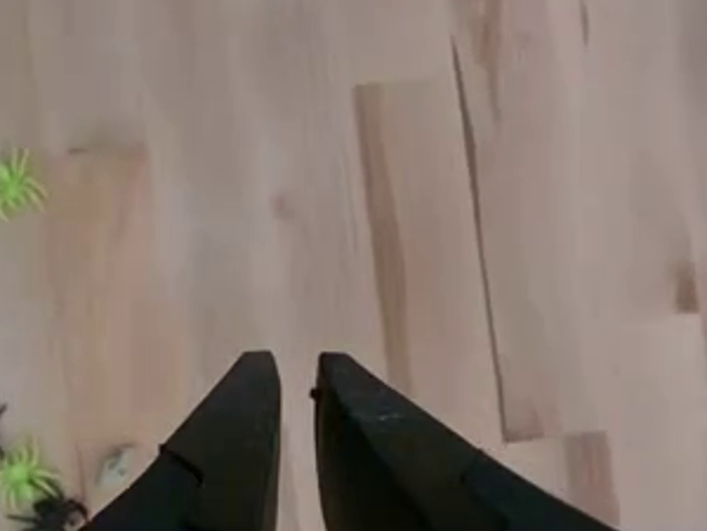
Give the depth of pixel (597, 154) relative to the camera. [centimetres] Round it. 34 centimetres
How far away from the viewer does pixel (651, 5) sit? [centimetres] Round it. 34 centimetres
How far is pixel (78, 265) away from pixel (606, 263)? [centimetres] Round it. 22 centimetres
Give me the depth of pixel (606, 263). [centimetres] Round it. 34 centimetres
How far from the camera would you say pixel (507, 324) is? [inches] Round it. 13 inches
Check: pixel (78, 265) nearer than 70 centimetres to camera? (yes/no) yes
